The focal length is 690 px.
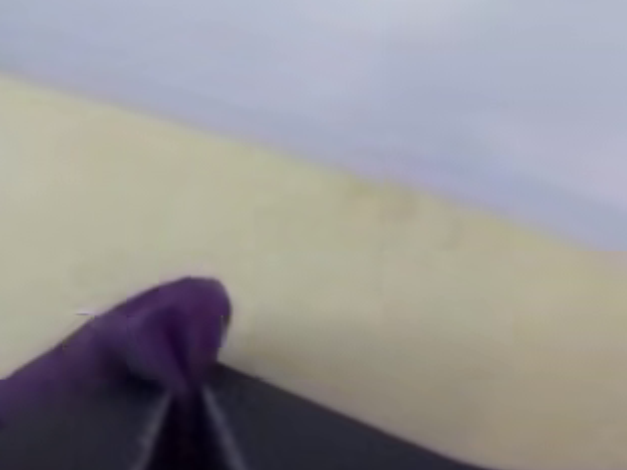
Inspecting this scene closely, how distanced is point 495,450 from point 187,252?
0.18 metres

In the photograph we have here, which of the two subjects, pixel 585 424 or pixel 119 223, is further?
pixel 119 223

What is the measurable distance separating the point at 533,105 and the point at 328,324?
18.1cm

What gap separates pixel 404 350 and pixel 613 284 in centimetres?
11.2

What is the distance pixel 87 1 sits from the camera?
464mm

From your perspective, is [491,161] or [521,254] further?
[491,161]

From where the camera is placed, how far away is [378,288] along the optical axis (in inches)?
12.87

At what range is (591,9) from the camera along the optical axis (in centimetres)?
32.4

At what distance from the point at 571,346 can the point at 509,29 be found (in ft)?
0.56

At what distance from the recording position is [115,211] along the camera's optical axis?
0.36 m

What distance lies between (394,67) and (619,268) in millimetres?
177

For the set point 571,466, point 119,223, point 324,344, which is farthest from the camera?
point 119,223

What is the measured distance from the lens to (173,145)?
1.276 ft

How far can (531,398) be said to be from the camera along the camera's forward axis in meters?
0.29

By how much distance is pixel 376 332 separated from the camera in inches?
12.31

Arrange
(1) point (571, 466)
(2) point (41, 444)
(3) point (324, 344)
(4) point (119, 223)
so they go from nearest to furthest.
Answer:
(2) point (41, 444)
(1) point (571, 466)
(3) point (324, 344)
(4) point (119, 223)

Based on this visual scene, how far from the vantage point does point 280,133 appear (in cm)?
49.2

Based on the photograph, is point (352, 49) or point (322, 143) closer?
point (352, 49)

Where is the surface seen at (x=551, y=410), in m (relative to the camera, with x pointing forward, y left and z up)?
(0.284, -0.106, -0.077)

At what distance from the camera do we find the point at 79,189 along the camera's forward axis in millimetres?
372

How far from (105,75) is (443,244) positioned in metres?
0.32

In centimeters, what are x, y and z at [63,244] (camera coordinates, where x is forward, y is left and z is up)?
(35.0, 13.2, -0.6)

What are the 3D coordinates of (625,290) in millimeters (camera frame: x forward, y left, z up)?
(318, -156, -28)
